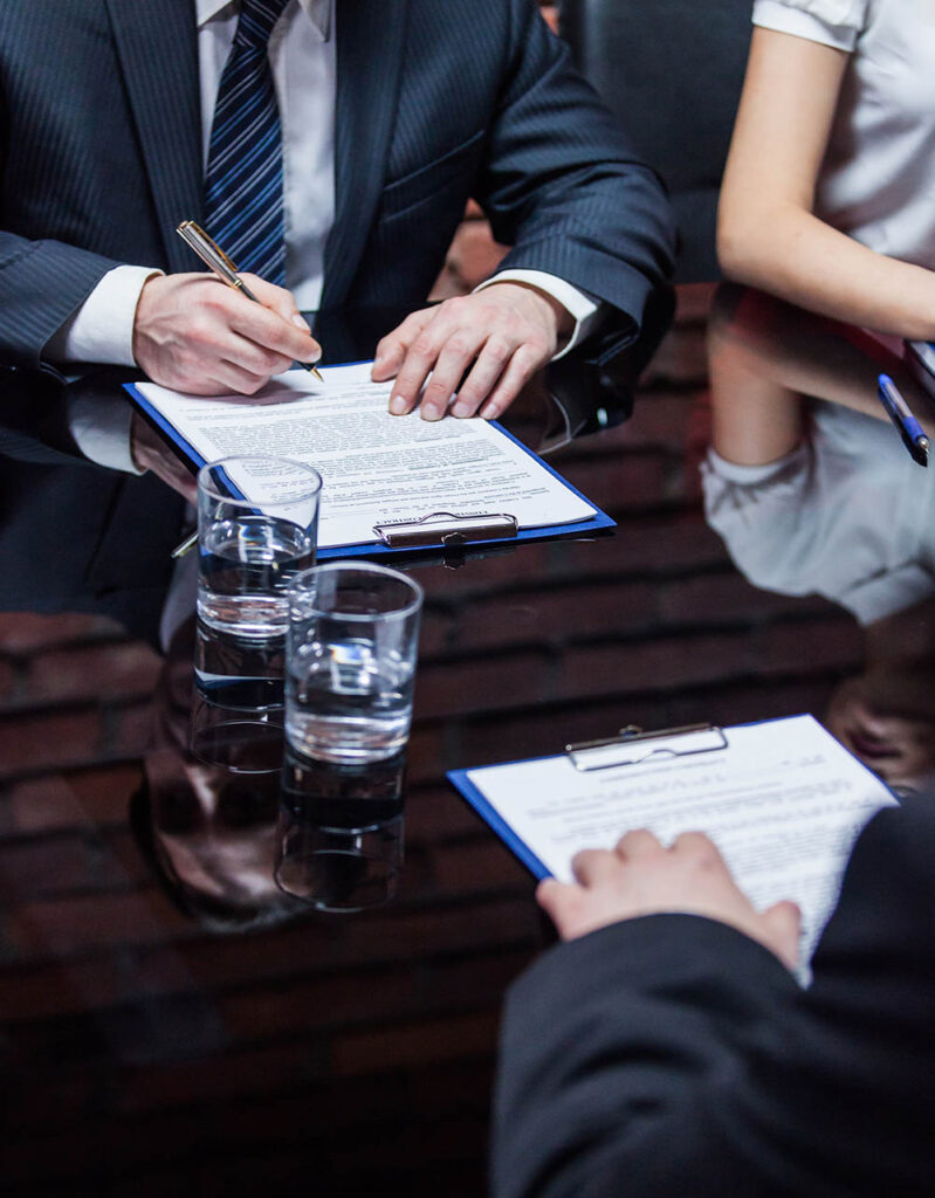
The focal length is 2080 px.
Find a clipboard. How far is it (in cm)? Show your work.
Position in the image: (414, 525)
Edge pixels: (131, 399), (609, 529)
Size in pixels = sqrt((609 - 131)^2 + (529 - 399)^2) = 495 px
Real size ≈ 35.7 cm
Distance from the camera = focal length * real size / size in pixels = 2080 * 35.7 / 495 = 150.0 cm
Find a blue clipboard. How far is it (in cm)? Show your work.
Position in the image: (379, 546)
Edge pixels: (131, 399), (612, 525)
Size in pixels = sqrt((612 - 131)^2 + (525 - 399)^2) = 497 px
Real size ≈ 37.1 cm
Distance from the camera = focal length * real size / size in pixels = 2080 * 37.1 / 497 = 155.3 cm
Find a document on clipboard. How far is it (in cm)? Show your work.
Position in the image: (379, 463)
Edge pixels: (128, 388), (609, 525)
Size in pixels = sqrt((609 - 128)^2 + (525 - 388)^2) = 500 px
Real size ≈ 38.3 cm
Distance from the camera = focal length * real size / size in pixels = 2080 * 38.3 / 500 = 159.3 cm
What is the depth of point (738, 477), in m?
1.652
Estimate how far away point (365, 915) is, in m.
1.166
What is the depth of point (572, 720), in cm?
132.0
